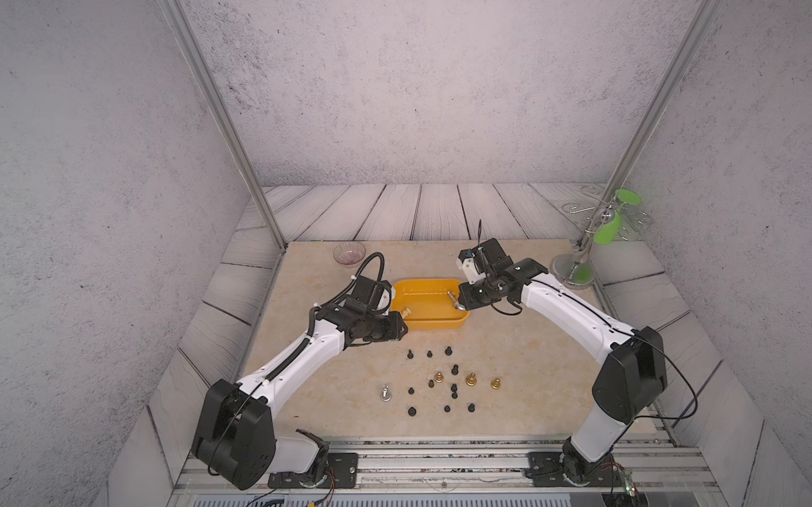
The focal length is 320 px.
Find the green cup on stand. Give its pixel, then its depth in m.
(604, 235), 1.014 m
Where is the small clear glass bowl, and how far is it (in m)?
(349, 254), 1.183 m
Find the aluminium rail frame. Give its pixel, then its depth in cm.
(648, 471), 75.7 cm
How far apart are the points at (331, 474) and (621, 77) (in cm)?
122.4
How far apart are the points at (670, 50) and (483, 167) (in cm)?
52.4
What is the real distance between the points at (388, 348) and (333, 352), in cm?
40.7
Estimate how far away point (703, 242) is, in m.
0.754
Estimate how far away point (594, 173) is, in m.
1.049
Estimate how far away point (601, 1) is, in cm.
71.8
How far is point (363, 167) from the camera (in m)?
1.033
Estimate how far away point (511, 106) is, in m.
0.892
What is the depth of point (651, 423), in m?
0.821
